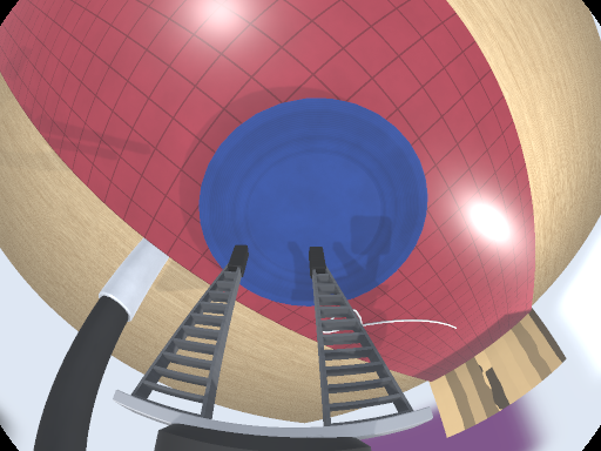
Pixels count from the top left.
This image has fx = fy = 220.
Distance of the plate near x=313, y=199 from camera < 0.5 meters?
Yes

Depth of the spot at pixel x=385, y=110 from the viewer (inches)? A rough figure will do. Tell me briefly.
From where the picture was taken, the spot at pixel x=385, y=110 is about 8 inches away.

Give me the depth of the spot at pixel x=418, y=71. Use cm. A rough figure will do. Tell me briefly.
The spot at pixel x=418, y=71 has a depth from the camera of 18 centimeters.

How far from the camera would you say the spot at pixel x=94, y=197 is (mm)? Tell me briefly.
Relative to the camera, the spot at pixel x=94, y=197 sits at a depth of 1115 millimeters.

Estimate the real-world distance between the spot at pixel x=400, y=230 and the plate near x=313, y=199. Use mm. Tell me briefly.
The Euclidean distance from the spot at pixel x=400, y=230 to the plate near x=313, y=199 measures 117 millimeters.

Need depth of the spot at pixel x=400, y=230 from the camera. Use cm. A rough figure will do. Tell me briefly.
The spot at pixel x=400, y=230 lies at roughly 26 centimeters from the camera.

